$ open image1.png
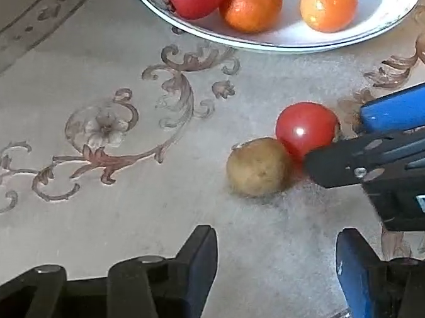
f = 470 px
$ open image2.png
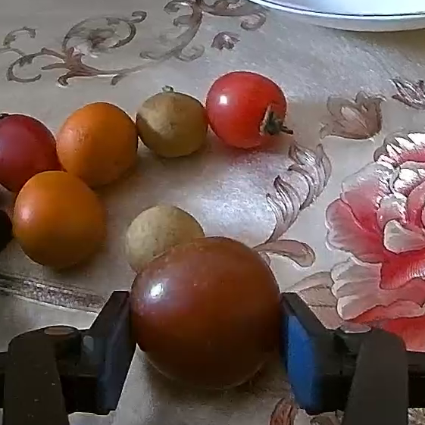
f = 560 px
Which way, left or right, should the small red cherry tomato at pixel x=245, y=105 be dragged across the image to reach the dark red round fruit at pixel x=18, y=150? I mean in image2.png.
Left.
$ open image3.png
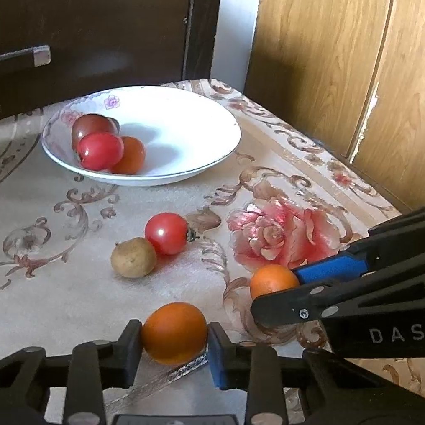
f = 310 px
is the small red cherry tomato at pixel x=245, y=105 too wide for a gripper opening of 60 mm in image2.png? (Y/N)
N.
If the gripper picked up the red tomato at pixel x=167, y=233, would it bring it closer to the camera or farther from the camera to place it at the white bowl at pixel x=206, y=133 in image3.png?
Farther.
